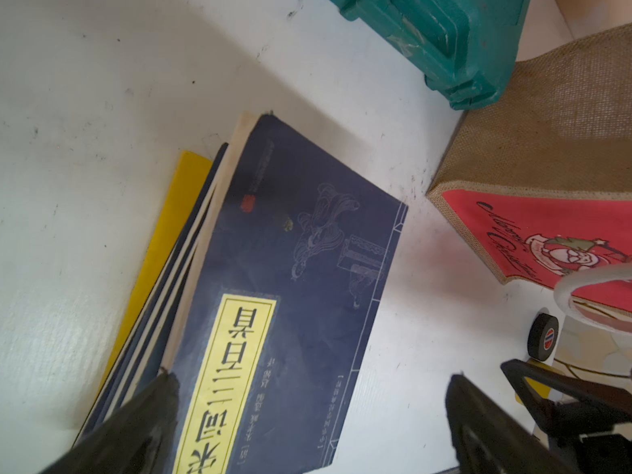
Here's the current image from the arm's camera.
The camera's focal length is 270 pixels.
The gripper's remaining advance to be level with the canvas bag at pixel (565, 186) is 0.149 metres.
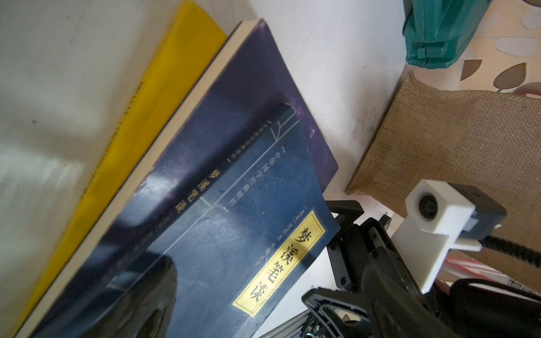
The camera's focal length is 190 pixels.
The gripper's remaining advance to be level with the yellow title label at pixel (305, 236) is 0.058 metres.
